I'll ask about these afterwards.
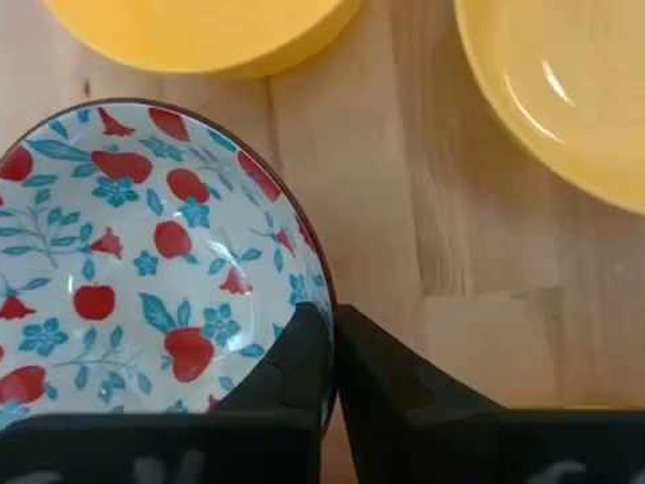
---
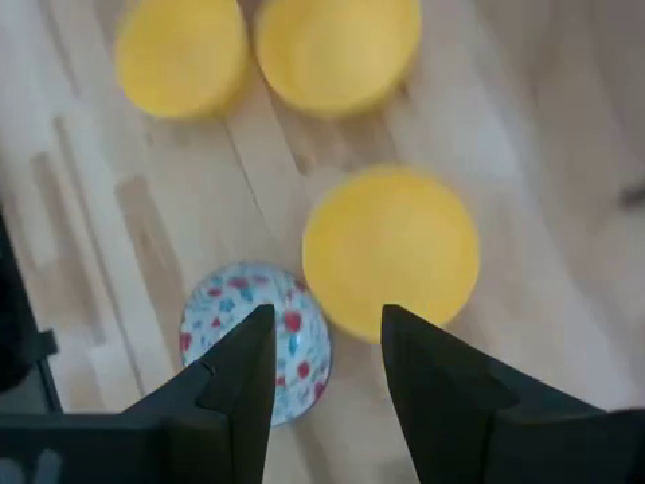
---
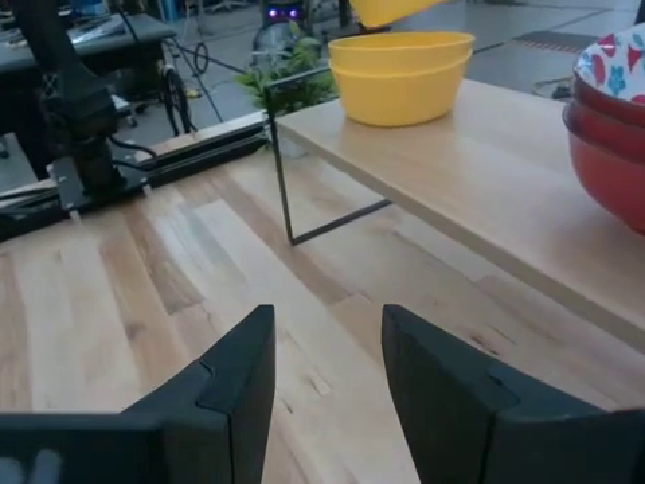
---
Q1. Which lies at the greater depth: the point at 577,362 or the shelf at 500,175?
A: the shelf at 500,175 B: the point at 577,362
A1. B

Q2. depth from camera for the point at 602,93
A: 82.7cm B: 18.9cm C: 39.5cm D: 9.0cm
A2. B

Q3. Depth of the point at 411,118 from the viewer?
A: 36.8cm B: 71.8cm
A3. A

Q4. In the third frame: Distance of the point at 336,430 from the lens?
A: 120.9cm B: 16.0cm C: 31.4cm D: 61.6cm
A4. C

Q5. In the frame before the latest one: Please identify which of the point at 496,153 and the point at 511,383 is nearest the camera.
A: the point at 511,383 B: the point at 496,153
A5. A

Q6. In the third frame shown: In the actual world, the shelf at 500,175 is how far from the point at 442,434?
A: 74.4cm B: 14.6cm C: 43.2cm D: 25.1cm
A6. D

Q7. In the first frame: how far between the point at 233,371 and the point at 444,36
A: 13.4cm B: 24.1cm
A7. A

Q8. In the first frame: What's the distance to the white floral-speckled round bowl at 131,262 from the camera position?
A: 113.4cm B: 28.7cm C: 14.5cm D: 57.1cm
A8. C

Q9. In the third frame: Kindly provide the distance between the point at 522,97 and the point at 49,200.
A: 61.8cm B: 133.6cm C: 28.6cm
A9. A

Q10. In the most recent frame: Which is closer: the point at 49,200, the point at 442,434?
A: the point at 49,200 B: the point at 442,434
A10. B

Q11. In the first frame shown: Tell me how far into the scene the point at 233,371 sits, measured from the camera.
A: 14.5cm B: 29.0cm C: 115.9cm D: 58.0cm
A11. A

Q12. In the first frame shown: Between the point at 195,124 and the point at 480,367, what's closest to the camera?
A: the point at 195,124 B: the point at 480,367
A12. A

